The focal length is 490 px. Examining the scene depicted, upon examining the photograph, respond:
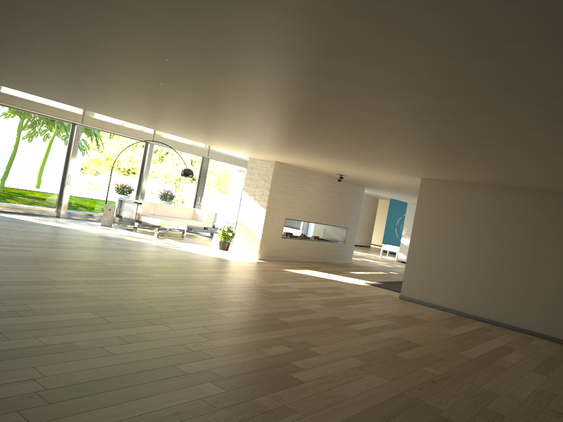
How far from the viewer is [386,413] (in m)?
2.93

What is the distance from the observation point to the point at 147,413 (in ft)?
7.82

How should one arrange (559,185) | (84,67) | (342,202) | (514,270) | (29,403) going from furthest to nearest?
(342,202) → (514,270) → (559,185) → (84,67) → (29,403)

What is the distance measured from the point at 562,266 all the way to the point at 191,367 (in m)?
5.44

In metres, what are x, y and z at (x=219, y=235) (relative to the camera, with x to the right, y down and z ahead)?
(-1.27, 0.63, 10.00)

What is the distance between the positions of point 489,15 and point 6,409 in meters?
2.61

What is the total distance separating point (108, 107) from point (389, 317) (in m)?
4.42

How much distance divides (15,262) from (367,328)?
385 cm

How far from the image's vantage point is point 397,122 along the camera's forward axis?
3.98 meters

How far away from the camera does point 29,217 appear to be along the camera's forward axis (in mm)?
9711

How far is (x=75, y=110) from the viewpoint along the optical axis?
10.4 meters

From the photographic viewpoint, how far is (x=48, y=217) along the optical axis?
402 inches

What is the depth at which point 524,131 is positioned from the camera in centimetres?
351

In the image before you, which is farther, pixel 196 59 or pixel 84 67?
pixel 84 67

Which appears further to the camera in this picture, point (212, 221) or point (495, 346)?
point (212, 221)

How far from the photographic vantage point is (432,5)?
1825 mm

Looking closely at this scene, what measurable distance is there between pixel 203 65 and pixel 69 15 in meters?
0.87

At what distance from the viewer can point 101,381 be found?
105 inches

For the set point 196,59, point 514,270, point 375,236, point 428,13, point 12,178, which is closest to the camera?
point 428,13

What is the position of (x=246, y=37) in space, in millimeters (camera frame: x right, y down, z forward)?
(-187, -879, 2564)

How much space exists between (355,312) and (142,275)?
103 inches

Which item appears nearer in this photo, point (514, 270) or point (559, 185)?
point (559, 185)

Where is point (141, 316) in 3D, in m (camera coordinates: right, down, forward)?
(-1.17, 0.93, 4.07)
